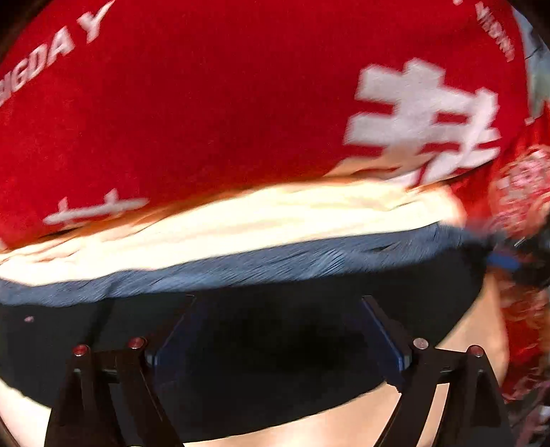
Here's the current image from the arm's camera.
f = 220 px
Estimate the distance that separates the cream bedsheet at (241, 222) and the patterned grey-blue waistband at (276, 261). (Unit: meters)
0.067
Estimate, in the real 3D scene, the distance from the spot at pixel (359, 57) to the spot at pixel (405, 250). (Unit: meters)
0.241
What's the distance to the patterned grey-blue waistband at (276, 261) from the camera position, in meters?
0.234
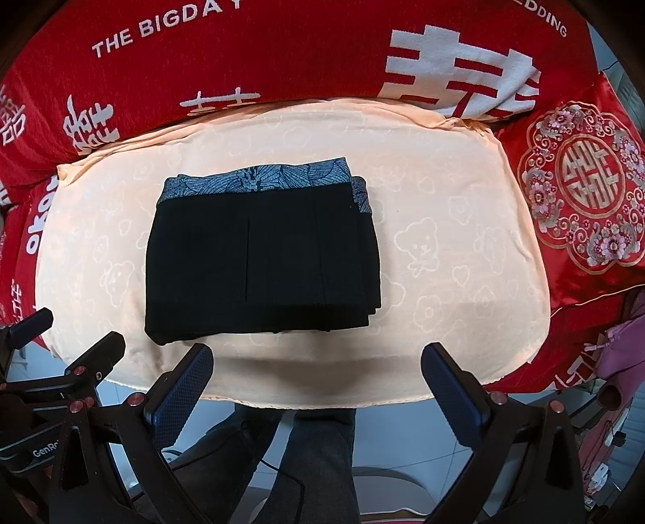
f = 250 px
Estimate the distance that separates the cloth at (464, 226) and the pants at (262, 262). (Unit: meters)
0.306
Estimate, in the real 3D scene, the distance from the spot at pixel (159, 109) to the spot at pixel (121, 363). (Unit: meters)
0.476
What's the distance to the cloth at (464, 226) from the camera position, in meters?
0.337
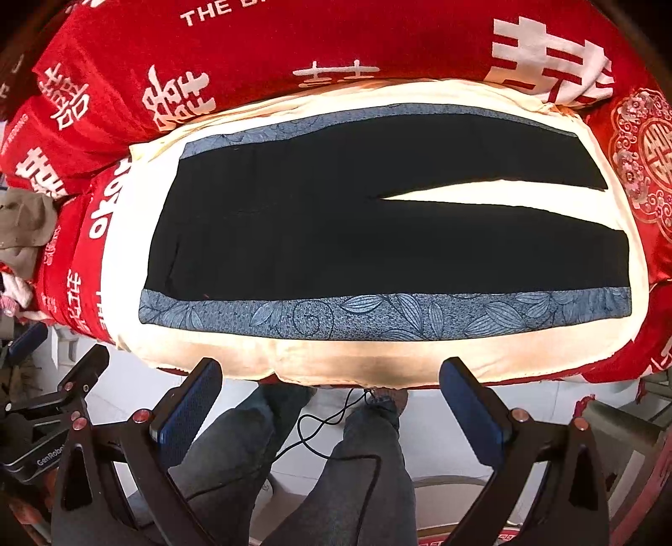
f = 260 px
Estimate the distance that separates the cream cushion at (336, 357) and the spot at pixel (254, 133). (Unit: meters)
0.407
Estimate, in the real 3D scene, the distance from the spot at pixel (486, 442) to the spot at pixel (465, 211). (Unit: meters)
0.301
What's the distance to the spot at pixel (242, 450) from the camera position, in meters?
0.346
